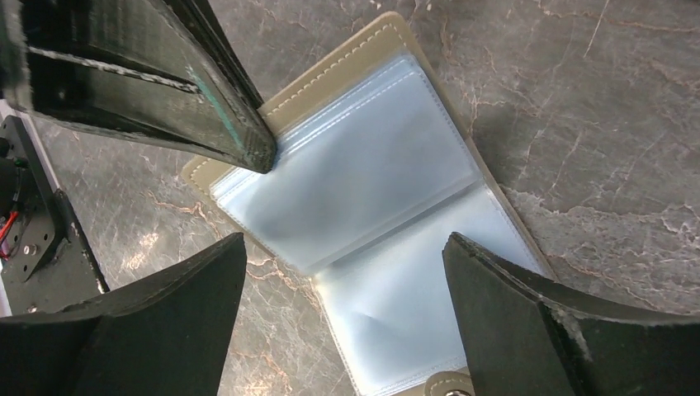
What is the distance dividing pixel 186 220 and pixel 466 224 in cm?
19.7

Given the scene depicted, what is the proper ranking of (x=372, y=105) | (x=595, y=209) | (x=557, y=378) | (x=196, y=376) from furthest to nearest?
1. (x=595, y=209)
2. (x=372, y=105)
3. (x=196, y=376)
4. (x=557, y=378)

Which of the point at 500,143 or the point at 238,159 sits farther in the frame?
the point at 500,143

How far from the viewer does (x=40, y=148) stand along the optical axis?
375 millimetres

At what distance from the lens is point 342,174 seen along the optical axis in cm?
13.6

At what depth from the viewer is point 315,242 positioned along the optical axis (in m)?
0.153

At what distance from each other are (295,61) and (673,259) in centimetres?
21.5

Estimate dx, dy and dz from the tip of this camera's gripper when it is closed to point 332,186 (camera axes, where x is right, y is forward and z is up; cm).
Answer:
(-0.5, -1.1, 2.2)

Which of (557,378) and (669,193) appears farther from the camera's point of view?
(669,193)

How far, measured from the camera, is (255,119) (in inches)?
4.95

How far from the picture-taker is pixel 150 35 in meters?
0.115

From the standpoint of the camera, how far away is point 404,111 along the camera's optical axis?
12.4cm

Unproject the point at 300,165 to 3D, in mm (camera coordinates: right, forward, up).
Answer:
(-18, 135, 13)

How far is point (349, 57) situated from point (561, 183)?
4.12 inches

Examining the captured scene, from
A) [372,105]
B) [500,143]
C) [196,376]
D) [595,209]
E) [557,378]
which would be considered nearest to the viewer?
[557,378]

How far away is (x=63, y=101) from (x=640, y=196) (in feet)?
0.708

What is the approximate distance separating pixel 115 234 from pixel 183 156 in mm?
95

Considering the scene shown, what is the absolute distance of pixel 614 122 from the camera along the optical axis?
0.146m

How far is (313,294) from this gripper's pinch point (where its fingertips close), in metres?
0.064

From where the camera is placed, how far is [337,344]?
7.03 inches

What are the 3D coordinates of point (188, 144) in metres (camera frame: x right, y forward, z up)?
(-0.058, 0.129, 0.020)

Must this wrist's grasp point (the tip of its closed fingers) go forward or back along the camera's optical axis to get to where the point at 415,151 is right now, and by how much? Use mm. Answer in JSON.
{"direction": "back", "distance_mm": 19}

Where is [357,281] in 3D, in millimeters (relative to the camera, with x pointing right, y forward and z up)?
(4, 164, -38)

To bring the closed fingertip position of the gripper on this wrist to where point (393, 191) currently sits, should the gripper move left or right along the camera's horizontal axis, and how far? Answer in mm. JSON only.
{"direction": "right", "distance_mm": 19}

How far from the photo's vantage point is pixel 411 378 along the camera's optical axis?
0.156 metres

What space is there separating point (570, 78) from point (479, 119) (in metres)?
0.041

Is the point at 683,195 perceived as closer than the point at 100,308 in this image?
No
